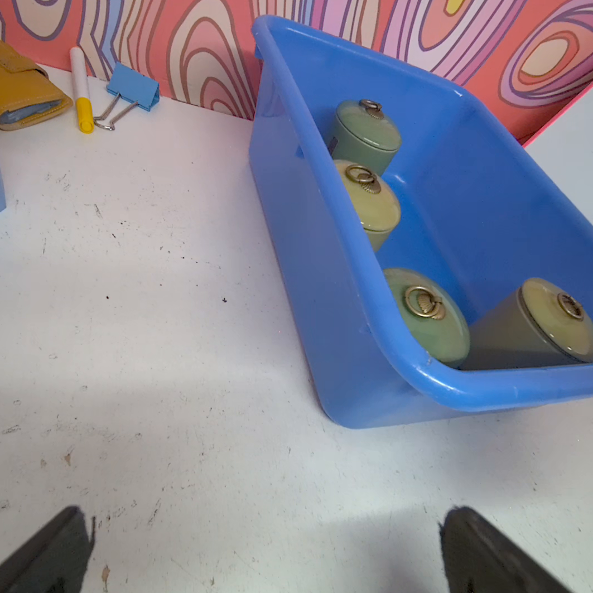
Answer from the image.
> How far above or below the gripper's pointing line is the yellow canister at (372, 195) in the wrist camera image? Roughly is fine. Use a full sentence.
In the eye-in-hand camera, the up/down gap between the gripper's aim and the yellow canister at (372, 195) is 33 mm up.
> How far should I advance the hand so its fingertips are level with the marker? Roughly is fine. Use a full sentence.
Looking down the gripper's axis, the fingertips are behind the marker by 349 mm.
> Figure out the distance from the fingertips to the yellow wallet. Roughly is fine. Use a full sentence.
Measured at the fingertips, my distance to the yellow wallet is 408 mm.
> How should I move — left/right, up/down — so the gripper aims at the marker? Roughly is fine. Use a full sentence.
Lining up the fingers on the marker means moving them 176 mm left and 82 mm up.
